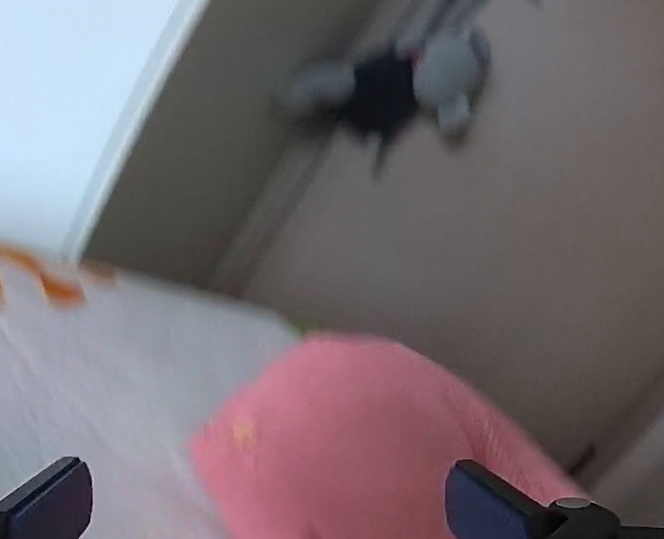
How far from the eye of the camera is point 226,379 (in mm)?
396

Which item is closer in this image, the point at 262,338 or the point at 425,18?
the point at 262,338

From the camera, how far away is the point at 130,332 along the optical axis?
37.7cm

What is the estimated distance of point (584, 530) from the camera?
0.09 meters

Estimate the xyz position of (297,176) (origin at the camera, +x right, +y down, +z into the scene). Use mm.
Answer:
(-65, -177, 1224)

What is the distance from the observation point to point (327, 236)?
1.23m

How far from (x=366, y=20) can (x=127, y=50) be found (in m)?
0.58

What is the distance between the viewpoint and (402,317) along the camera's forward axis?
1.23 meters

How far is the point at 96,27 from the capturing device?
67.8cm

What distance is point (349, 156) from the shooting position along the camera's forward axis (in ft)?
3.88

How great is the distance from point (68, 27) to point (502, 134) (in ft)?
2.44

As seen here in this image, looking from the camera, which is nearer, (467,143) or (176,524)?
(176,524)

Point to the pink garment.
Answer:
[377,476]

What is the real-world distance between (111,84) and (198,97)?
0.12 m

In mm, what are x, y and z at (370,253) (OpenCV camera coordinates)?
(72, -31, 1214)

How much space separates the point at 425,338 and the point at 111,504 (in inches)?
39.21

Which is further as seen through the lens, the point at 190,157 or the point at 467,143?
the point at 467,143

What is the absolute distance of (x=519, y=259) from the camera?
1148mm
